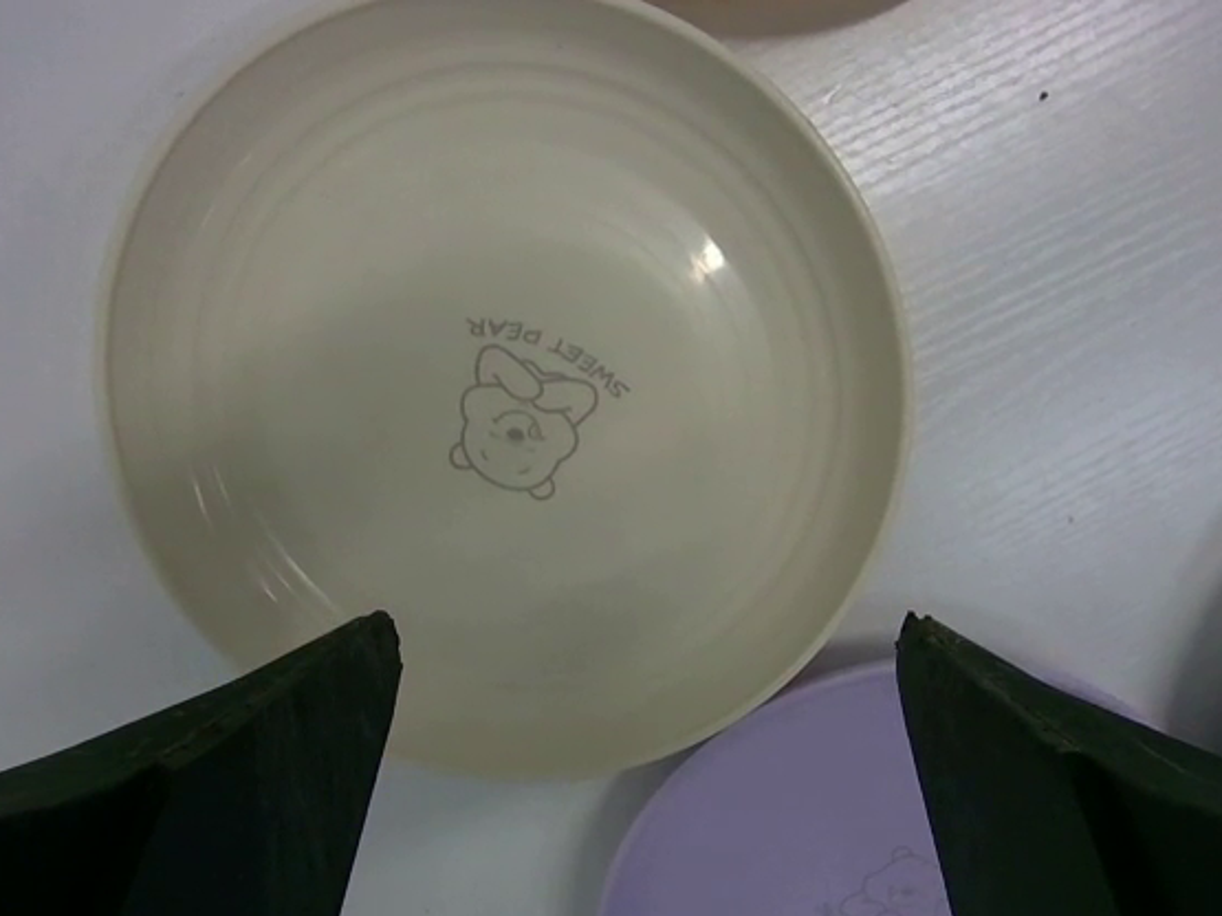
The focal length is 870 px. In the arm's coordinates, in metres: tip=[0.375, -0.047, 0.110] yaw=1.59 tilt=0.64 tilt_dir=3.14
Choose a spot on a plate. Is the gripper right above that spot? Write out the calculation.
Plate: at (507, 346)
Spot straight below the gripper: (652, 517)
Error right in the image ≈ -0.038 m
Error up in the image ≈ 0.047 m
Image right, in the arm's axes = (cos(yaw), sin(yaw)) = (cos(1.59), sin(1.59)) = (-0.019, 1.000)
Image up, in the arm's axes = (-sin(yaw), cos(yaw)) = (-1.000, -0.019)
Move = error right × image right + error up × image up = -0.038 × (-0.019, 1.000) + 0.047 × (-1.000, -0.019) = (-0.046, -0.039) m
Goal = tip + move = (0.375, -0.047) + (-0.046, -0.039) = (0.329, -0.086) m
Length of the move = √((-0.046)² + (-0.039)²) = 0.060 m
Lined up (within 0.02 m)? 0.060 ≥ 0.02, so no
